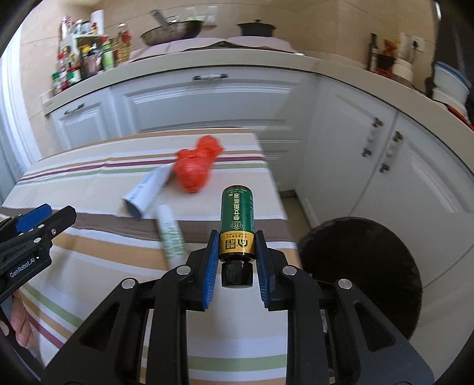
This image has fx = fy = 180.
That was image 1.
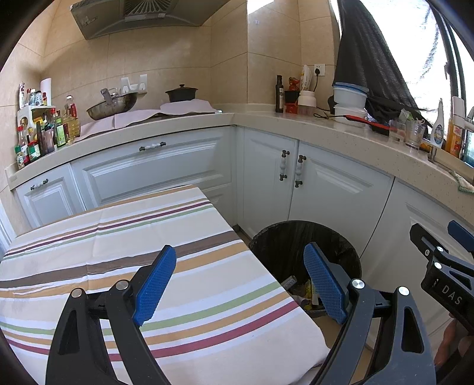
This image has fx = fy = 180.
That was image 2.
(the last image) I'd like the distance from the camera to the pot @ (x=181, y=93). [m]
0.874
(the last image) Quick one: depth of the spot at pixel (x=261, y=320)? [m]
0.192
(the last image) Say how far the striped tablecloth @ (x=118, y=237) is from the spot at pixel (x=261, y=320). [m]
0.321
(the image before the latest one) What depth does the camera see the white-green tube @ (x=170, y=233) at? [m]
0.165
